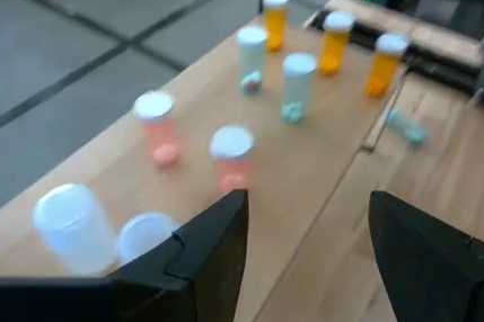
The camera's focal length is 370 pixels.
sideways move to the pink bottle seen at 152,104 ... Left by 0.102m
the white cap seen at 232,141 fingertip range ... 0.140m
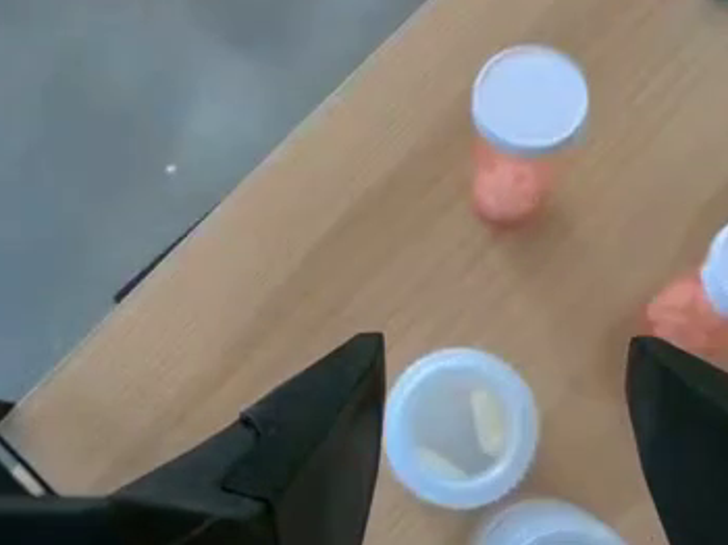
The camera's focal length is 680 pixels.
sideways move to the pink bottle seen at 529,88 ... Right by 0.006m
